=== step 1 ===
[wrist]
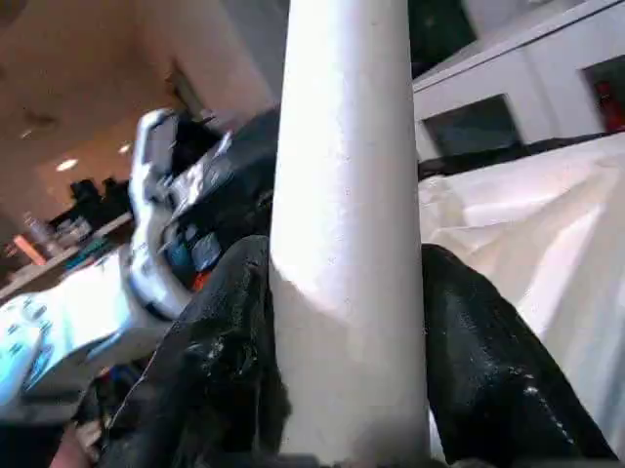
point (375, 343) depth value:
83mm
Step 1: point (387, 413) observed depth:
79mm
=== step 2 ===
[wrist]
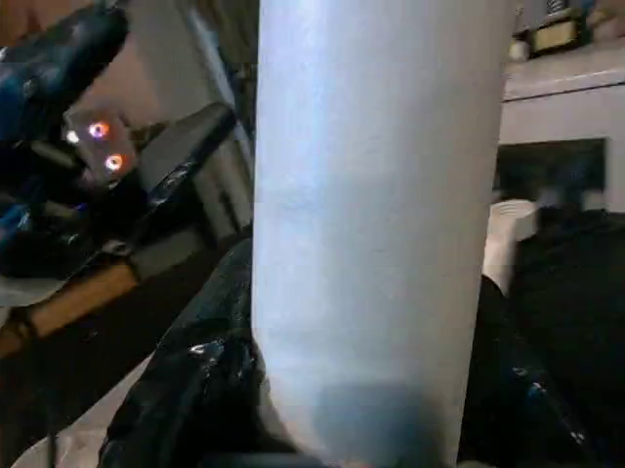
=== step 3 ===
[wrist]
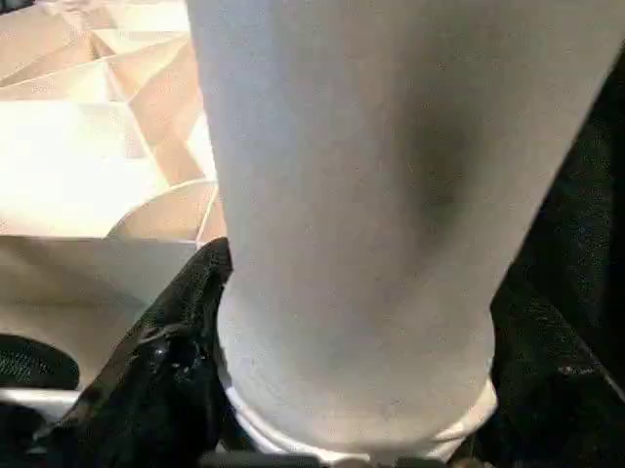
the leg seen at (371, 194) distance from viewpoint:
45mm
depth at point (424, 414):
73mm
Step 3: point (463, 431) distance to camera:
73mm
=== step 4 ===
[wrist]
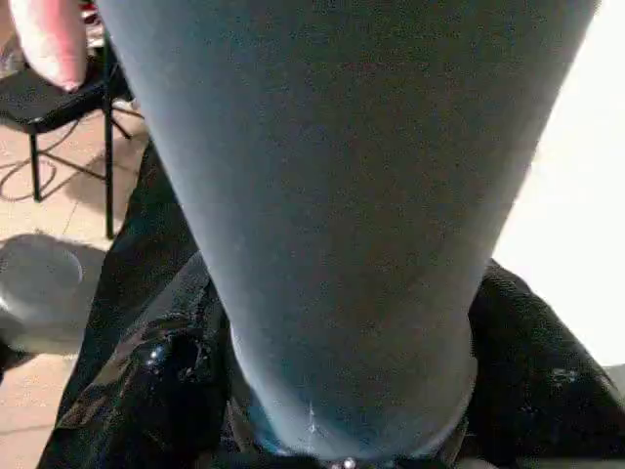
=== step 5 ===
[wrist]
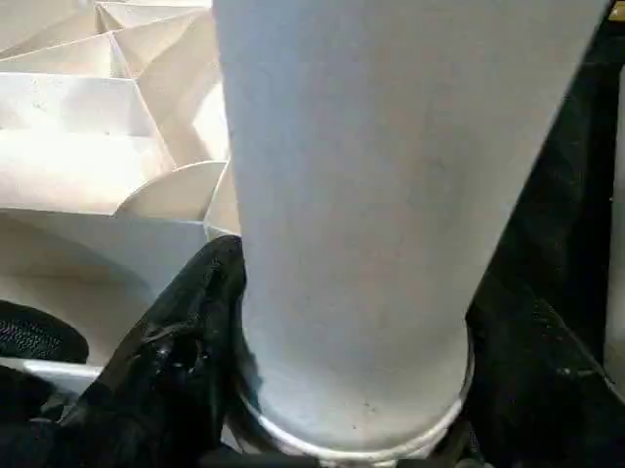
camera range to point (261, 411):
80mm
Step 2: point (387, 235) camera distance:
58mm
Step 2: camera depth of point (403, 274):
59mm
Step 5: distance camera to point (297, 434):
77mm
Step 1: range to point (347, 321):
84mm
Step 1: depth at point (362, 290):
86mm
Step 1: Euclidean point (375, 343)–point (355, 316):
7mm
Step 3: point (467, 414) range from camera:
75mm
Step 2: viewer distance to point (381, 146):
55mm
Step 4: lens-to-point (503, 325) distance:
74mm
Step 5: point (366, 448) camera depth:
76mm
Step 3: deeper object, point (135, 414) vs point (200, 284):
point (200, 284)
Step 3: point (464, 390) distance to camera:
74mm
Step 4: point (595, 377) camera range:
64mm
